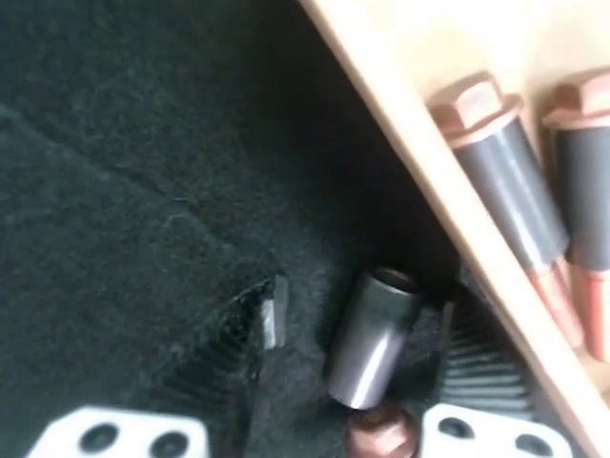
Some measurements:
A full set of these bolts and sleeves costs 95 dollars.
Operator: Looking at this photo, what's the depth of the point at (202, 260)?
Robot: 11.6cm
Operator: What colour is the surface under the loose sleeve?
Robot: The surface is black.
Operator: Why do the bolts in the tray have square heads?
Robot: Their heads are hexagonal, not square.
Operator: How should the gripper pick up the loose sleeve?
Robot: Close the fingers gently on its sides and take care not to bump the tray's edge.
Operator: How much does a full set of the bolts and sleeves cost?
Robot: A full set costs 95 dollars.
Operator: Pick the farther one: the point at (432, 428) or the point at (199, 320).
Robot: the point at (199, 320)
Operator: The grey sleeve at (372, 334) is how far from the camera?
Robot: 11.0cm
